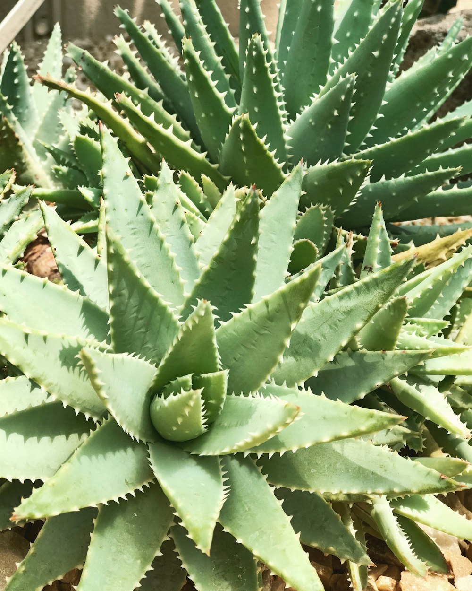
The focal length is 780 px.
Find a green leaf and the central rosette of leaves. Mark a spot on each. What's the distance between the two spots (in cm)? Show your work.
Green leaf: at (353, 471), depth ≈ 57.1 cm
Central rosette of leaves: at (190, 387), depth ≈ 54.1 cm
Gap in the image plane ≈ 13.4 cm
Depth gap = 57.1 − 54.1 = 3.0 cm
Total distance = √(gap in the image plane² + depth gap²) = √(13.4² + 3.0²) = 13.7 cm
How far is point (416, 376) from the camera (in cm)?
71.1
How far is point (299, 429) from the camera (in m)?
0.55
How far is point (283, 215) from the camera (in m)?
0.63
